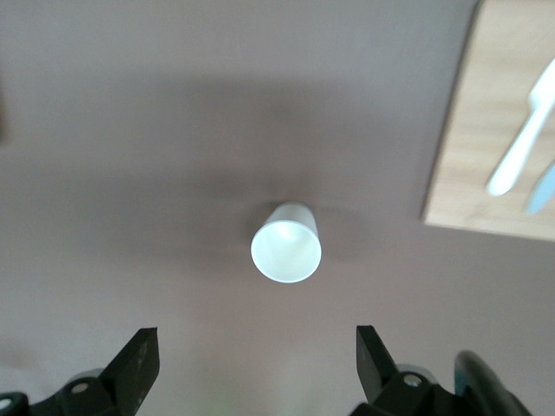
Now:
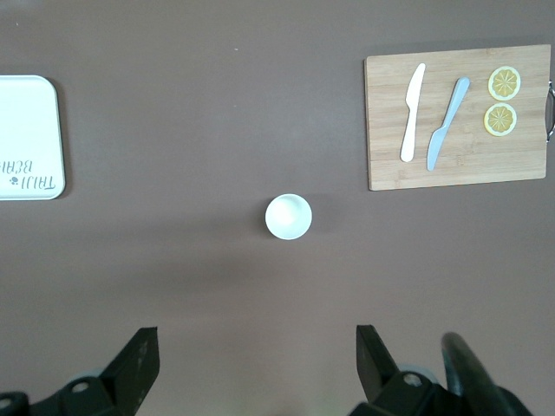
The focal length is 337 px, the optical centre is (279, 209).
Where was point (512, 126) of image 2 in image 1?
out of view
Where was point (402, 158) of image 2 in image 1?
[491, 188]
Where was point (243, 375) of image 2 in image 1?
[210, 386]
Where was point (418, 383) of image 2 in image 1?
on the gripper
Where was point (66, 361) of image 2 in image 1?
[18, 327]
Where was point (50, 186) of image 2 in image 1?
out of view
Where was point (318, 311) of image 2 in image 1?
[311, 347]
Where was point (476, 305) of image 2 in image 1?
[524, 390]
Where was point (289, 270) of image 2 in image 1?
[282, 295]
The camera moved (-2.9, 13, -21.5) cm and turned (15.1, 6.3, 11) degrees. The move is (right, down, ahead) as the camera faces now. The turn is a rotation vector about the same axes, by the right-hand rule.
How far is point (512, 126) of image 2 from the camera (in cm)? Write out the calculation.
In image 1: out of view, so can't triangulate
Depth: about 61.6 cm
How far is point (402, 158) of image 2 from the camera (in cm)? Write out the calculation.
In image 1: (491, 188)
Lens distortion: small
Corrected for the turn = (491, 188) rotated by (-15.1, -6.3, -11) degrees = (444, 241)
Shift in y = 241 - 158 = 83 px
Pixels from centre = 241 - 209 = 32 px
Depth = (focal length * move down - pixels from centre * move ahead) / shift = (337 * 13 - 32 * (-21.5)) / 83 = (4381 - (-688)) / 83 = 5069 / 83 = 61.1 cm
